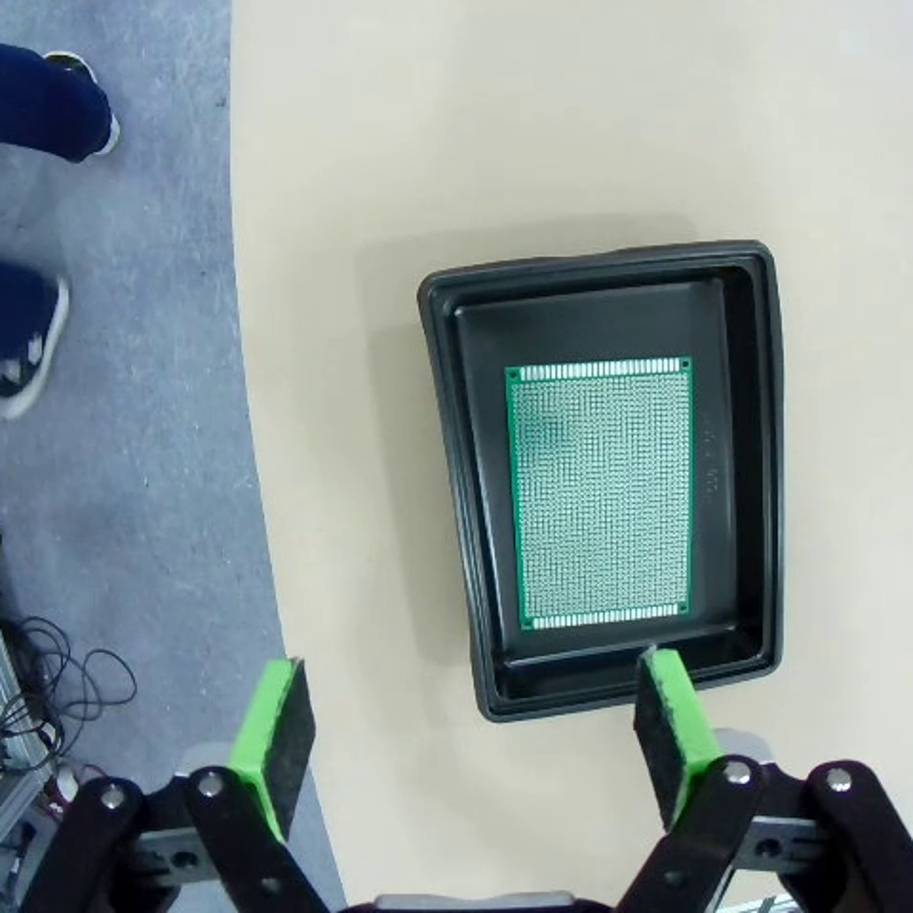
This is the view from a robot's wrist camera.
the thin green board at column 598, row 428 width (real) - 3.1 inches
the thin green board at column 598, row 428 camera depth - 11.2 inches
